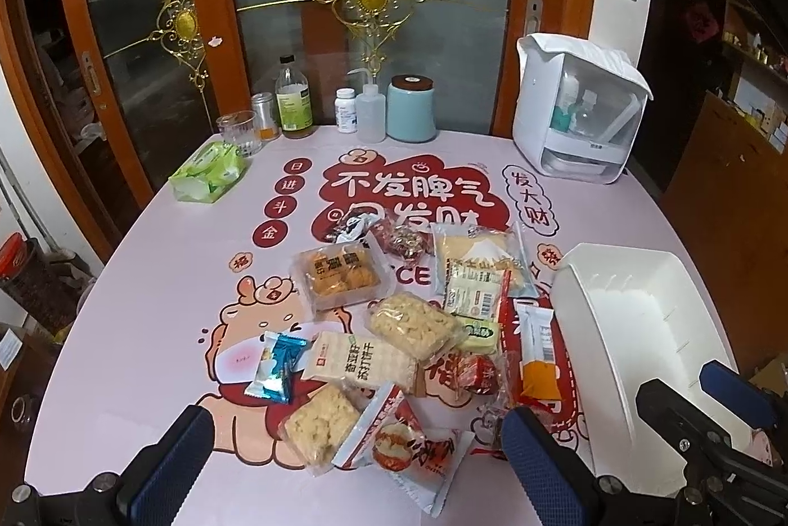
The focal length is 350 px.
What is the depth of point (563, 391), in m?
0.35
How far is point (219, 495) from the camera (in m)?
0.30
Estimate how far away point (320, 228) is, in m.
0.52
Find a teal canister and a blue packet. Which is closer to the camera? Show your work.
Teal canister: pixel (411, 93), depth ~ 58.8 cm
Blue packet: pixel (283, 350), depth ~ 37.2 cm
Depths: 37.2 < 58.8
Closer: blue packet
